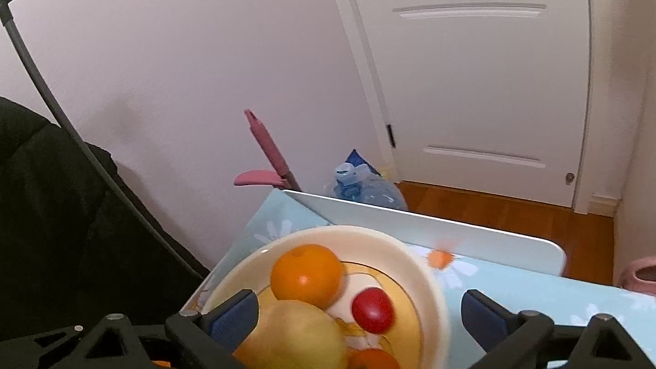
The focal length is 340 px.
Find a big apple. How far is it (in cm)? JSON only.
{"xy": [297, 350], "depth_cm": 17.2}
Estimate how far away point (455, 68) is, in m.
1.024
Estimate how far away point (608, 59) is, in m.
0.705
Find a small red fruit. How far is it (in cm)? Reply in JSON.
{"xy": [372, 310], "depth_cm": 23.2}
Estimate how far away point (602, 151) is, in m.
0.921
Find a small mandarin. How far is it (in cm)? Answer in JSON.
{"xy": [372, 368], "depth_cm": 19.5}
